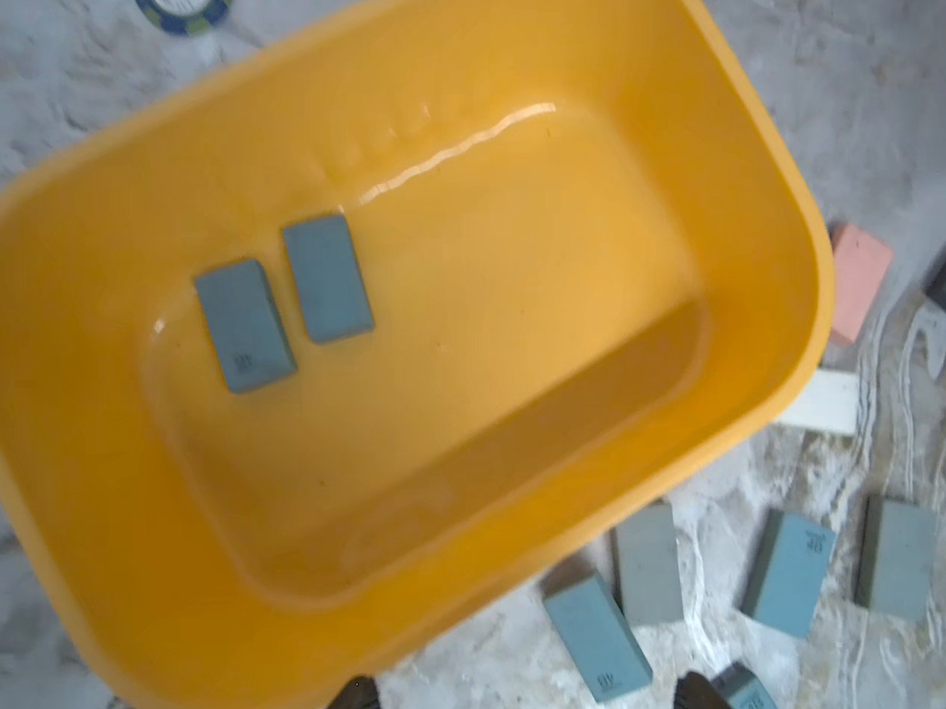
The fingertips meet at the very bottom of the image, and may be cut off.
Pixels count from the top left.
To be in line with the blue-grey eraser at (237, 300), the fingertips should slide 111 mm left.
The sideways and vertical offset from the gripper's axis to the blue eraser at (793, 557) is 107 mm right and 52 mm down.
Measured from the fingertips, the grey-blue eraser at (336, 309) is 151 mm away.
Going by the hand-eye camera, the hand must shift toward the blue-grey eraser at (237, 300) up.
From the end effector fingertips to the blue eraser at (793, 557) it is 153 mm.
